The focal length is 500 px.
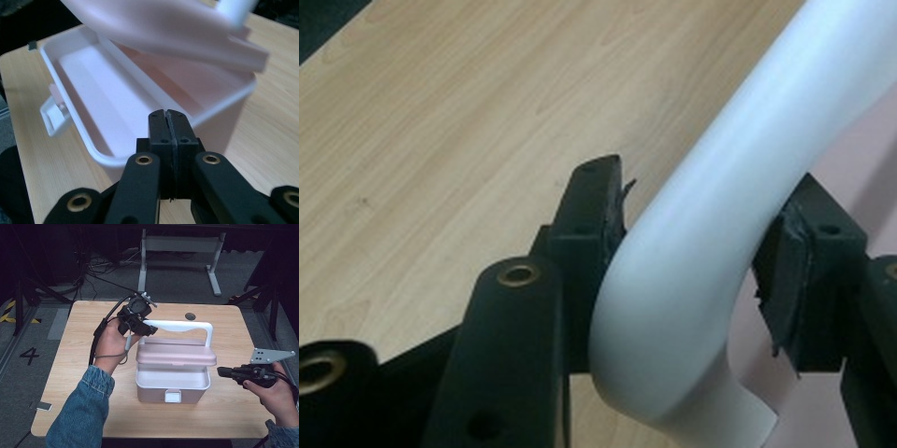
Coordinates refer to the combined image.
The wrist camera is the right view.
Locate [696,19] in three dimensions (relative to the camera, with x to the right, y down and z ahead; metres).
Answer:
(0.078, -0.163, 0.383)

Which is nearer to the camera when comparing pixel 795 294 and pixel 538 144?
pixel 795 294

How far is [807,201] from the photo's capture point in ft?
0.298

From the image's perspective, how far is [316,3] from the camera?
4.331 ft

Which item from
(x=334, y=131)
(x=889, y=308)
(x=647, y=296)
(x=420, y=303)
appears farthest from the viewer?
(x=334, y=131)

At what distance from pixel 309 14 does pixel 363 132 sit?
3.829ft

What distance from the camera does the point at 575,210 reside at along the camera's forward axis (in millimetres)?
96

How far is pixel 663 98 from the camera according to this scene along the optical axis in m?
0.364

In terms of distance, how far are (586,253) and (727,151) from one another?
32 millimetres

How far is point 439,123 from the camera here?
38.3cm

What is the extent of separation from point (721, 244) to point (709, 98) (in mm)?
293

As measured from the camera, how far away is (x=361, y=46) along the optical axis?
16.36 inches

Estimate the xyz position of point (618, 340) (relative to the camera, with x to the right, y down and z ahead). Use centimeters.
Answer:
(0.4, 2.1, 8.9)

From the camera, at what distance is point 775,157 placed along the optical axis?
0.090 metres

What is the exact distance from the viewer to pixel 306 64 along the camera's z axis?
417 mm

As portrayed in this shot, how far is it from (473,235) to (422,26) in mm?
189

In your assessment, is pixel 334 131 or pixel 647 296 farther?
pixel 334 131

